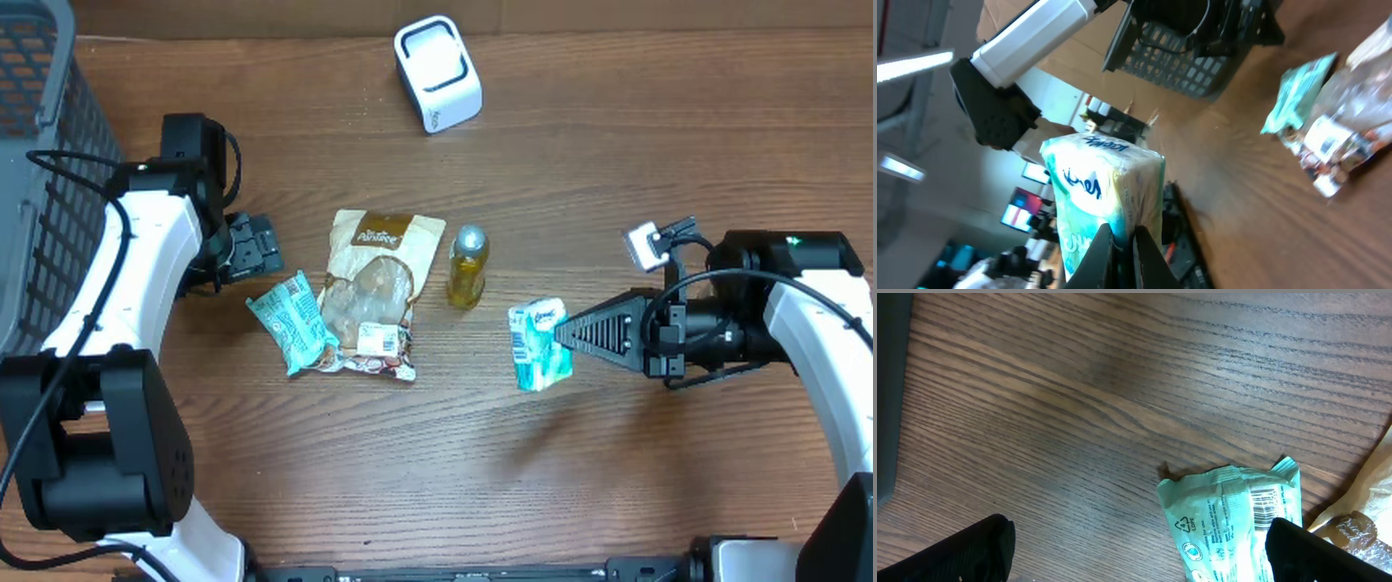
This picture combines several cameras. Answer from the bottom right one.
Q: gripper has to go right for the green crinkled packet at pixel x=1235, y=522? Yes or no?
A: Yes
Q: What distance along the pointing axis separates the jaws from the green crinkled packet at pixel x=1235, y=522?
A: 39 millimeters
